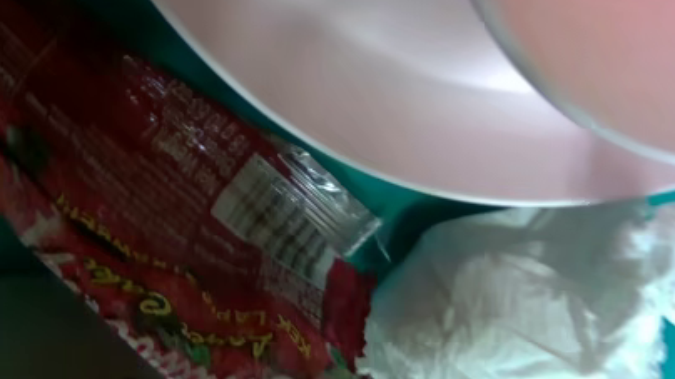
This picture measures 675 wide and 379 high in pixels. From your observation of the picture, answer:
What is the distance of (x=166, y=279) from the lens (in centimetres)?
8.9

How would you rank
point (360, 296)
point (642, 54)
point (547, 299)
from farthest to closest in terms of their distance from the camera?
point (360, 296) > point (547, 299) > point (642, 54)

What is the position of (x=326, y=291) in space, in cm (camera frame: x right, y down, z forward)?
(-0.3, 2.3, 12.2)

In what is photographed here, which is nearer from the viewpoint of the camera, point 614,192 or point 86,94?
point 86,94

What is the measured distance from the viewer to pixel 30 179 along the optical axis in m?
0.078

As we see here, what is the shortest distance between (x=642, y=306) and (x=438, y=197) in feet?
0.155

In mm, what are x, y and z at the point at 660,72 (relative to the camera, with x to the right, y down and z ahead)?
(46, -17, 84)

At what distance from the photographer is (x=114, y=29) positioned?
9.8cm

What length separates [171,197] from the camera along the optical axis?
100mm

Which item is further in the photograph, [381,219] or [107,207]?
[381,219]

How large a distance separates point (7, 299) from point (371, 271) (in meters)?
0.088

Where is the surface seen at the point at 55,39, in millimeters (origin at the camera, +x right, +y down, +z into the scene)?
(-49, -26, 90)

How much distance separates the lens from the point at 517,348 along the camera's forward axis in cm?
10.8

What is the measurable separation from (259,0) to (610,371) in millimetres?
92

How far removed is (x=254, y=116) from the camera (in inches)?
4.42

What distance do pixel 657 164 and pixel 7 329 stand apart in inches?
5.44

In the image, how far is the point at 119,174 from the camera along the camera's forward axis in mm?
94

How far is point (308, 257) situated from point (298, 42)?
0.166 ft

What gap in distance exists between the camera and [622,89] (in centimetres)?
7.6

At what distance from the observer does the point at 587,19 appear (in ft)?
0.294

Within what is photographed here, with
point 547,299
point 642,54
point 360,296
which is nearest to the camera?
point 642,54

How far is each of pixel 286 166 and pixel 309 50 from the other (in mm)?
33

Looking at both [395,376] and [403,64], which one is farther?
[395,376]
